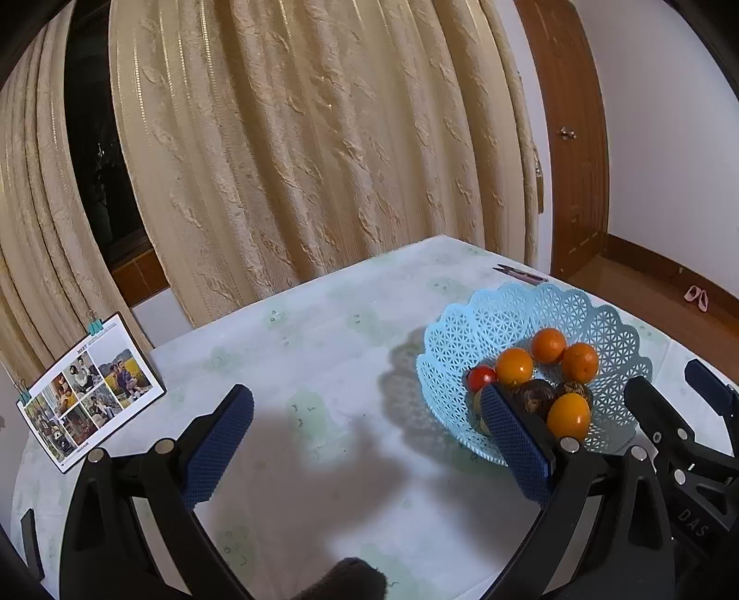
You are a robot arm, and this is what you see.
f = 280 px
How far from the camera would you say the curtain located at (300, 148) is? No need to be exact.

about 0.62 metres

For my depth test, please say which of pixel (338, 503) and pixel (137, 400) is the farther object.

pixel (137, 400)

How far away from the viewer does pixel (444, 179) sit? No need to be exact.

about 0.76 metres

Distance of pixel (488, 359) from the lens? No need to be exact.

about 0.27 metres

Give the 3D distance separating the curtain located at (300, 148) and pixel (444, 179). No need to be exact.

about 0.42 metres

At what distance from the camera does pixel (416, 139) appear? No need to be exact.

about 0.67 metres

